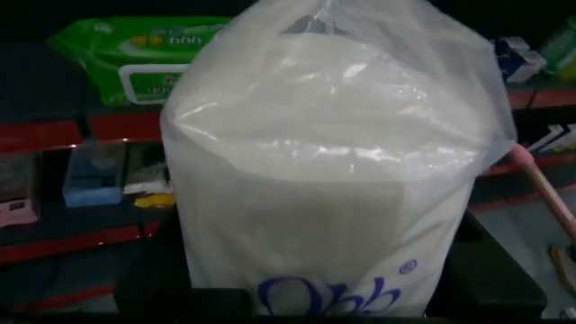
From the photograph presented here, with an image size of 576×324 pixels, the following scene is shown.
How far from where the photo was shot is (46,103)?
36.8cm

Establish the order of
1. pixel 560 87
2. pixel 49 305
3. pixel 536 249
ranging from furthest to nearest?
pixel 536 249 > pixel 49 305 > pixel 560 87

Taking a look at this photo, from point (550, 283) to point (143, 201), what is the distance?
5.445ft

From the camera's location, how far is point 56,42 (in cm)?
31.2

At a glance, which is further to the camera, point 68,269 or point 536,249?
point 536,249

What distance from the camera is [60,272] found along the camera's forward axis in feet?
3.15

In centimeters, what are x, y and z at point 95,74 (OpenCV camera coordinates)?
(-21.1, -9.8, 32.6)

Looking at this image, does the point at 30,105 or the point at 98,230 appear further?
the point at 98,230

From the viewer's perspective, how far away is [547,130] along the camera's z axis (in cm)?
96.4

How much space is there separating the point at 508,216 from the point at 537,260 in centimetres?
21.3

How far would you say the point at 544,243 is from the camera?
1359 millimetres

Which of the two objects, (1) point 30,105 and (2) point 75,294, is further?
(2) point 75,294

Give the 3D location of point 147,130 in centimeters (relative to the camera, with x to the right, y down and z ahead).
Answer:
(-18.5, -4.1, 39.3)

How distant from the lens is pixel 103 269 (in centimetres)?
97.8

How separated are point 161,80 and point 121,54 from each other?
0.154ft

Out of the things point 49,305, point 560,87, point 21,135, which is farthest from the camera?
point 49,305

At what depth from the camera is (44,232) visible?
2.126 feet

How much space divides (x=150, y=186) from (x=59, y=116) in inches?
14.51

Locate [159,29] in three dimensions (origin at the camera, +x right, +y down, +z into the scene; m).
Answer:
(-0.144, -0.152, 0.335)

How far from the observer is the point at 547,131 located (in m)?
0.96

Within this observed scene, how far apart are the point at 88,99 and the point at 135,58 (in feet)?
0.40

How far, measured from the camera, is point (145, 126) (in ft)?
1.27

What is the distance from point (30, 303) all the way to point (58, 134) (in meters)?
0.89
